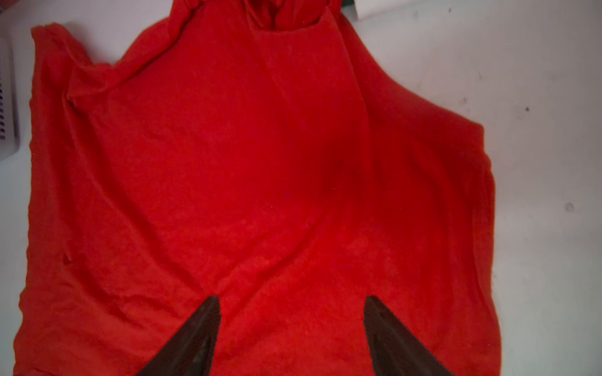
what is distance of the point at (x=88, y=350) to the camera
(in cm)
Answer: 27.5 cm
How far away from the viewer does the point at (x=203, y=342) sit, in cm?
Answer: 7.7 cm
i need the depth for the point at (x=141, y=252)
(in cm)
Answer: 25.3 cm
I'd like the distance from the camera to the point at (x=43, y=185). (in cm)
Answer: 32.0 cm
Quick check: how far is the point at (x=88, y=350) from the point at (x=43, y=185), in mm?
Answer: 237 mm
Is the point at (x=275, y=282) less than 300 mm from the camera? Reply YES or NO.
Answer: YES
